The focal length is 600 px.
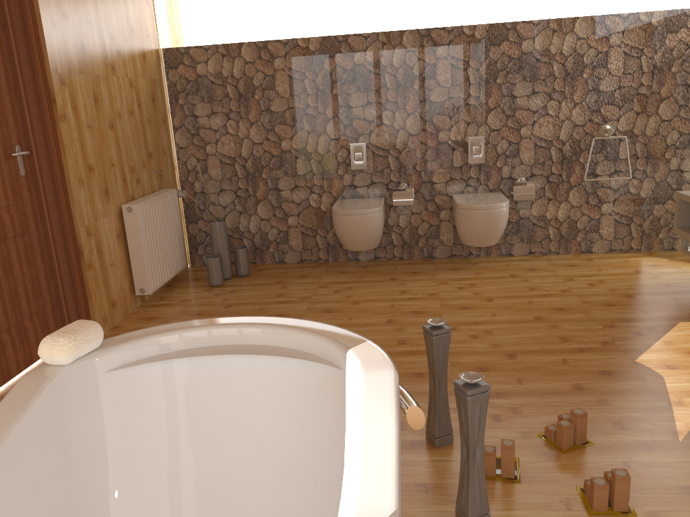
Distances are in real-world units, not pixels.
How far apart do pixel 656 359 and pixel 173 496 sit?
2252 mm

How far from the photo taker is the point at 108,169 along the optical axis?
12.0ft

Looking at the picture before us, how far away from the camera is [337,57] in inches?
172

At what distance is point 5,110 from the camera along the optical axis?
299 cm

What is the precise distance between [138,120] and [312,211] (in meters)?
1.42

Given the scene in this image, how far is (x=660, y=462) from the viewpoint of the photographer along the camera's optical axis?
204 centimetres

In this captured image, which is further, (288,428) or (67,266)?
(67,266)

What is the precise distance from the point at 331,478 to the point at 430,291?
2531 millimetres

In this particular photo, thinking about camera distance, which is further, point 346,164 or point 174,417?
point 346,164

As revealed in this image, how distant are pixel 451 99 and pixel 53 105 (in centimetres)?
264

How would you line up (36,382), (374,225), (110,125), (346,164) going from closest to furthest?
1. (36,382)
2. (110,125)
3. (374,225)
4. (346,164)

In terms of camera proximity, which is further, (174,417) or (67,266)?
(67,266)

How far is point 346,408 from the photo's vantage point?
1.42m

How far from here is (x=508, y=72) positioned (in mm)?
4280

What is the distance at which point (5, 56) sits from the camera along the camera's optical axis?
2.99 metres

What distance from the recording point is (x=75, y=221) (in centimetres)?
332

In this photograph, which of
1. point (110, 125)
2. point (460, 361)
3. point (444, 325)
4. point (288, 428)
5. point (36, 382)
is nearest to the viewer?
point (36, 382)

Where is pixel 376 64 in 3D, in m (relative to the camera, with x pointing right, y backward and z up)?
(0.23, -4.36, 1.42)

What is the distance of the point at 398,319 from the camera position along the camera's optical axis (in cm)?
349

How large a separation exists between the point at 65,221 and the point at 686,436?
3.08 metres

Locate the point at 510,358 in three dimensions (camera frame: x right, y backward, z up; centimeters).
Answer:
(80, -289, -48)

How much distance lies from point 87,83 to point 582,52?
3.27m

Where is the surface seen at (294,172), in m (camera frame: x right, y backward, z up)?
(-0.39, -4.63, 0.67)
